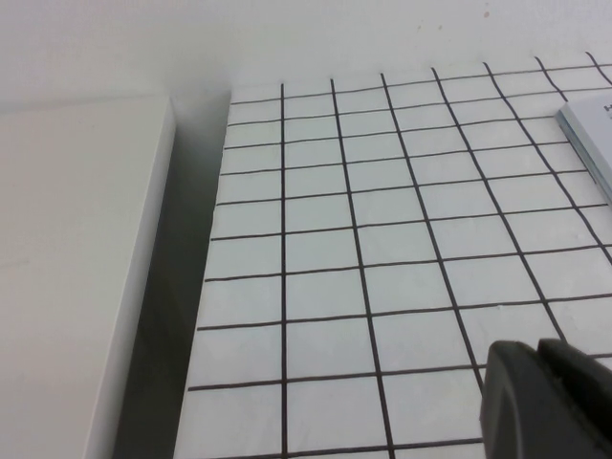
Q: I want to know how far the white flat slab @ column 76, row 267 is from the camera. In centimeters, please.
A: 41.1
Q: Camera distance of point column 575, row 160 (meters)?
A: 0.467
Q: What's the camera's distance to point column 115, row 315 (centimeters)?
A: 38.3
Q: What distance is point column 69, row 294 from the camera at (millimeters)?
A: 393
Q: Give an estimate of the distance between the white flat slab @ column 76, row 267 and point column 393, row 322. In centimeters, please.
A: 22.5
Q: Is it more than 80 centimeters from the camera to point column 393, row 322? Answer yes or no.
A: no
